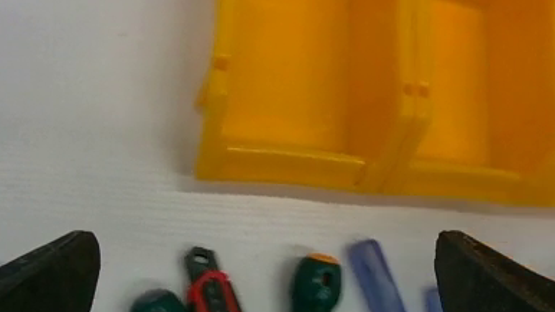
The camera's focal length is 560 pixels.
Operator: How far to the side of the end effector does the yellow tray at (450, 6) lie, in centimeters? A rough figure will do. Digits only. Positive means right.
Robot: +13
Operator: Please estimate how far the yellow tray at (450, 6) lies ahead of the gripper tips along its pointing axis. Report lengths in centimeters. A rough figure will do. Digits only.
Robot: 30
